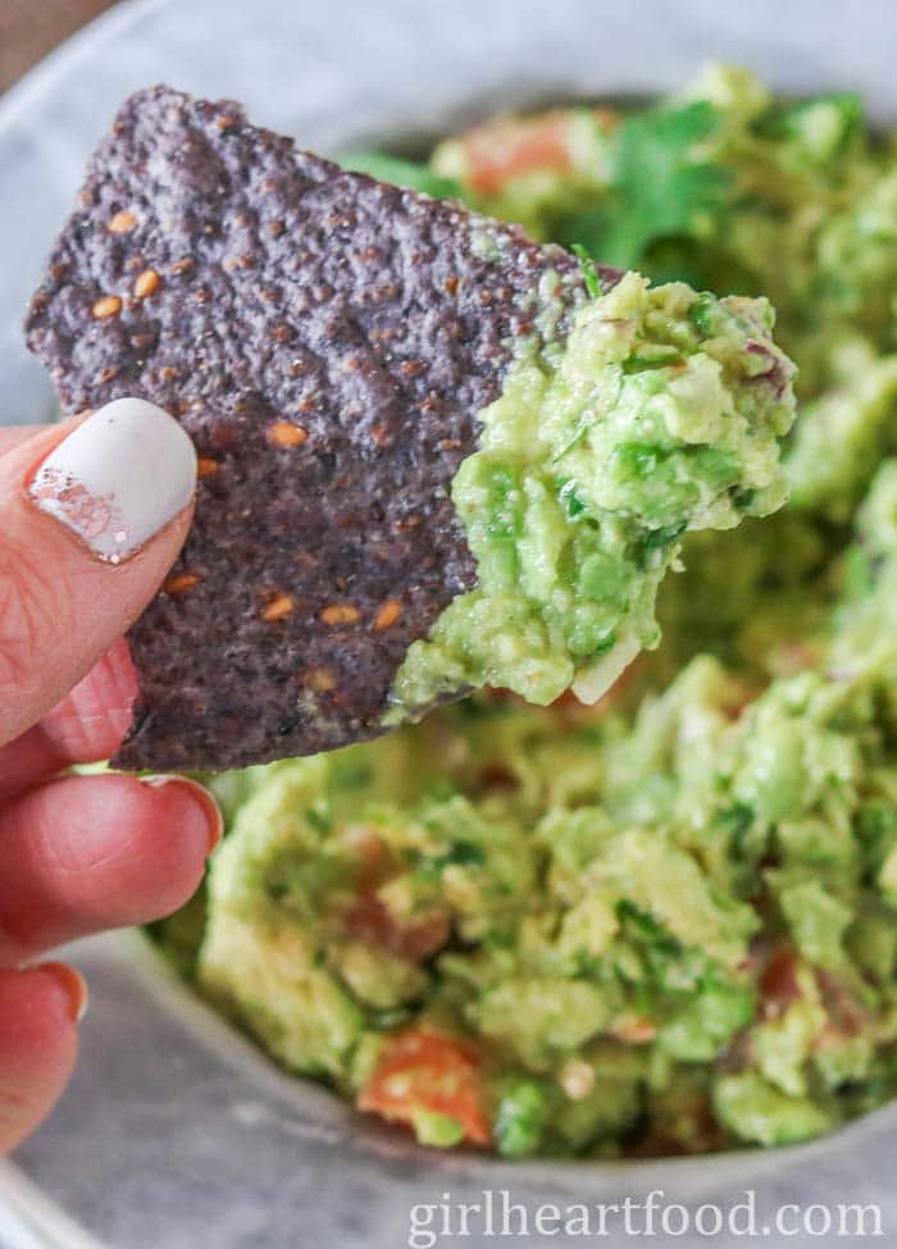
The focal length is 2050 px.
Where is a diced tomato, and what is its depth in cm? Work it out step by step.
Position in the image: (519, 147)
Endpoints: (465, 165), (613, 115)
Span in the image = sqrt((613 - 465)**2 + (165 - 115)**2) = 156 px
True span ~ 1.9 cm
Depth = focal length * true span / span in the image = 2050 * 1.9 / 156 = 25.0 cm
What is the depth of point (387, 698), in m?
0.159
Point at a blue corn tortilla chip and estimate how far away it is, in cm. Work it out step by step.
Position in the image: (283, 410)
Endpoints: (237, 108), (309, 748)
Span in the image = sqrt((309 - 237)**2 + (748 - 108)**2) = 644 px
True span ~ 4.9 cm
Depth = focal length * true span / span in the image = 2050 * 4.9 / 644 = 15.6 cm
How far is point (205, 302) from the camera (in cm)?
15.8
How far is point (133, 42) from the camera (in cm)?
24.6
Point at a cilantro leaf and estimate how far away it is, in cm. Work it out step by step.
Position in the image: (655, 185)
Endpoints: (601, 259), (711, 105)
Span in the image = sqrt((711 - 601)**2 + (259 - 105)**2) = 189 px
True span ~ 2.1 cm
Depth = focal length * true span / span in the image = 2050 * 2.1 / 189 = 22.8 cm
